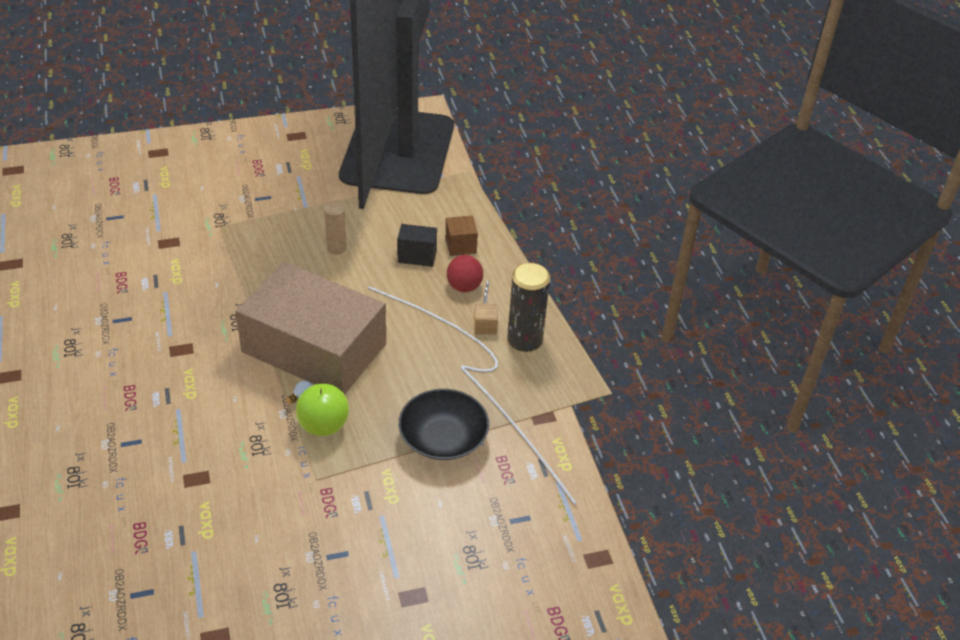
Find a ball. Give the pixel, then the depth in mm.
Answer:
[465, 273], 1755 mm

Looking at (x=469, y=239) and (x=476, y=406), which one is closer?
(x=476, y=406)

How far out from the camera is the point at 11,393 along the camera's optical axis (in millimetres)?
1620

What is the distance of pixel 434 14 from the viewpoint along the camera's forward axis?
3923 mm

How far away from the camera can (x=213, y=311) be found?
68.80 inches

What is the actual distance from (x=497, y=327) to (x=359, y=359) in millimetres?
214

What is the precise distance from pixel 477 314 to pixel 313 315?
0.243 m

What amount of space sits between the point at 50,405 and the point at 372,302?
0.460 meters

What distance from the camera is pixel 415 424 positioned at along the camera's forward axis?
5.241ft

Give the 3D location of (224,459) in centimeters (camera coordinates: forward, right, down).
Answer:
(155.6, -33.7, 18.4)

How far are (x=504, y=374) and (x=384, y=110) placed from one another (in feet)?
1.527

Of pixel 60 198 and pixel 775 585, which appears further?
pixel 775 585

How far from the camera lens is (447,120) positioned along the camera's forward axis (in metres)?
2.088

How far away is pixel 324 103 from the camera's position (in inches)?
139.43

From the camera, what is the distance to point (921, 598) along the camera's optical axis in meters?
2.411

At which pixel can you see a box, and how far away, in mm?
[312,327], 1613 mm

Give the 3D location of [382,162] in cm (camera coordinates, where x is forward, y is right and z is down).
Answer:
(199.6, -16.5, -26.7)

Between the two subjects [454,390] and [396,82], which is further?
[396,82]

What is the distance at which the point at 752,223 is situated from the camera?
2.513 meters
